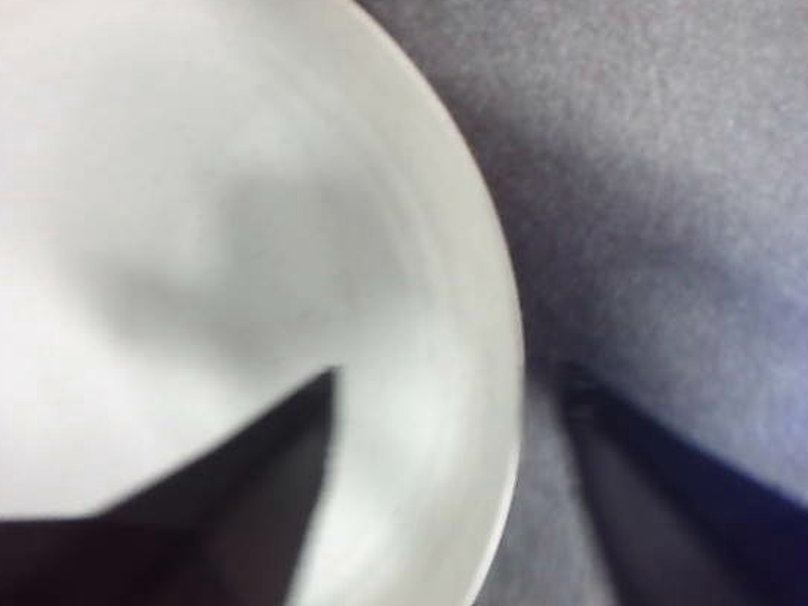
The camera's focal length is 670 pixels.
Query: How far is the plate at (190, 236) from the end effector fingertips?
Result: I'd put it at 0.072 m.
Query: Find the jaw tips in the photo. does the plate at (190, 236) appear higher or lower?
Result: In the photo, the plate at (190, 236) appears higher than the jaw tips.
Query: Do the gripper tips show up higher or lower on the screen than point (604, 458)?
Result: The gripper tips are higher in the frame.
